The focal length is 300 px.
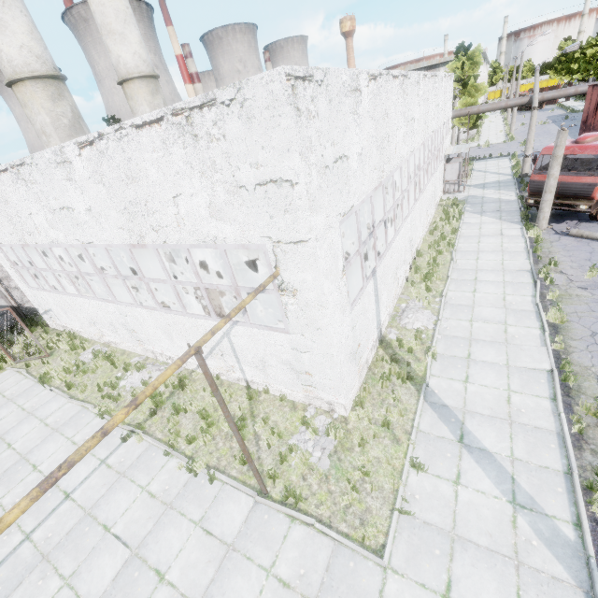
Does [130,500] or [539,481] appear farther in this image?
[130,500]

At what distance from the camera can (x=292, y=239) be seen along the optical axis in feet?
19.7

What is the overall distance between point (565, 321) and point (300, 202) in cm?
982

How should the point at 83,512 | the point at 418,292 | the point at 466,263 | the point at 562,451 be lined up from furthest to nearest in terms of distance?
1. the point at 466,263
2. the point at 418,292
3. the point at 83,512
4. the point at 562,451

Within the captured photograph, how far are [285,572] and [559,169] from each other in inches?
730

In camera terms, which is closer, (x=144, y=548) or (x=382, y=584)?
(x=382, y=584)

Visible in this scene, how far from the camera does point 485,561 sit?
5.34m

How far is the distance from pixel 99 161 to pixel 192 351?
239 inches

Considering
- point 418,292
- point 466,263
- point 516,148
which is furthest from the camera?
point 516,148

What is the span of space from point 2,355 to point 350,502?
17.8 m

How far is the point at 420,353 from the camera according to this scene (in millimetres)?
9867

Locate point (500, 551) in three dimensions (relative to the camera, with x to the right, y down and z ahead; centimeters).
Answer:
(364, 456, 540)

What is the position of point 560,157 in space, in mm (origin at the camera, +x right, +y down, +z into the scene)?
(11826, -6410, 13539)

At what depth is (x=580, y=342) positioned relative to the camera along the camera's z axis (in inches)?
353

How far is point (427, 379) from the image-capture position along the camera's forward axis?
8750 mm

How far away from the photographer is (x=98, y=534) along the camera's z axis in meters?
7.05

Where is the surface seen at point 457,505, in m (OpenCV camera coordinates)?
(3.24, 4.23, 6.11)

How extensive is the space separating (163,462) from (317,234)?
7577mm

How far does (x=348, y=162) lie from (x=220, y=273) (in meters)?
10.6

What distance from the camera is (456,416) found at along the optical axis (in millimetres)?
7766

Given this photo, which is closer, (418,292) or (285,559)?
(285,559)

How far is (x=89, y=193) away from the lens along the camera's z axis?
8.44 metres

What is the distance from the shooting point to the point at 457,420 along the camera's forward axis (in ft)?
25.1
